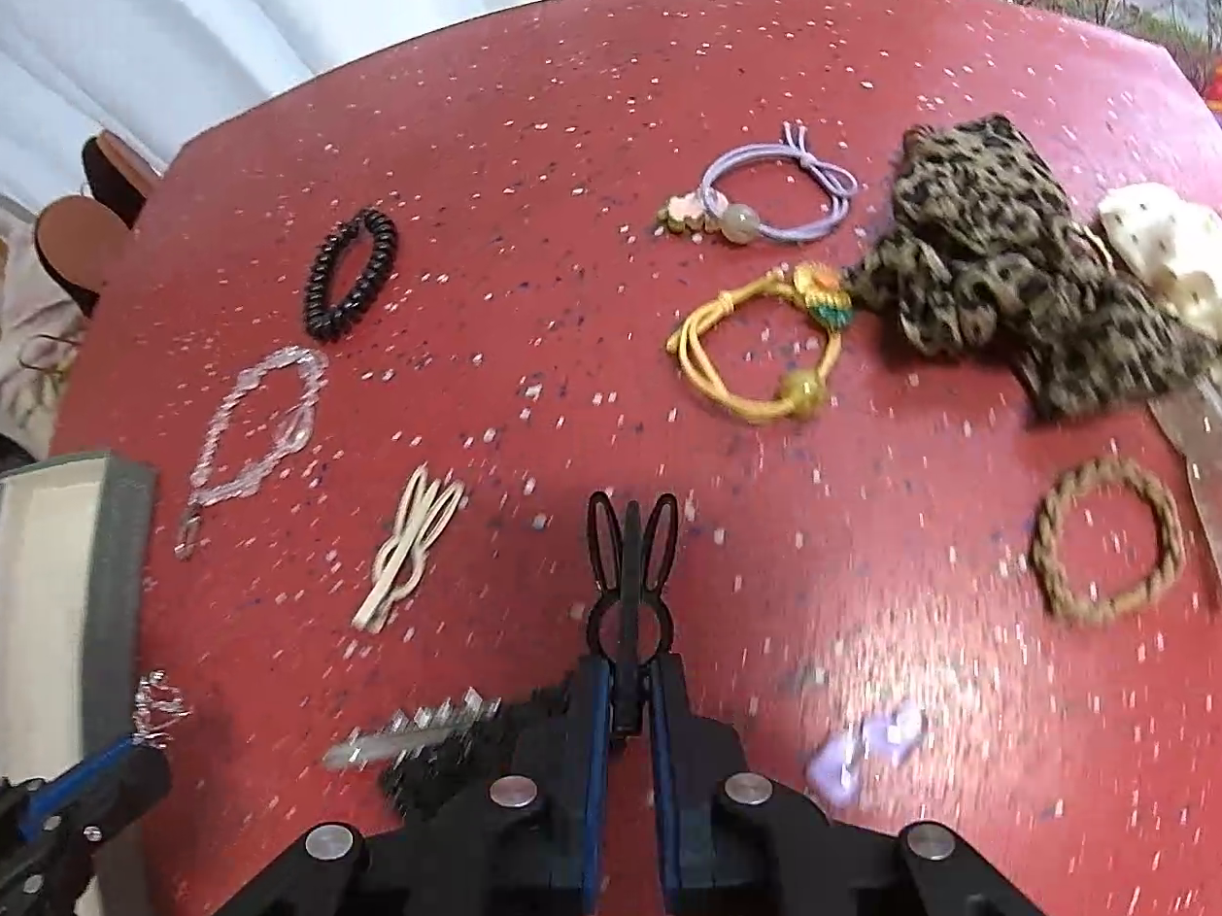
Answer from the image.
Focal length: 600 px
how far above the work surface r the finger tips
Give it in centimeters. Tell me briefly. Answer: The tool tip's height over the work surface is 3.4cm.
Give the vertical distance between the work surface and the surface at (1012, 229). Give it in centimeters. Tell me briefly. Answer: Relative to the work surface, the height of the surface at (1012, 229) is 3.8cm.
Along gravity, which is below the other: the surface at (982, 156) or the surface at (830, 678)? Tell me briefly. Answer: The one that's lower is the surface at (830, 678).
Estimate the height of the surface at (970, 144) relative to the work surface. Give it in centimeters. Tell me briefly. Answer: Measured up from the work surface, the surface at (970, 144) is at 3.3cm.
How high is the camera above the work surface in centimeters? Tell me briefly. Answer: The lens's height over the work surface is 16.4cm.
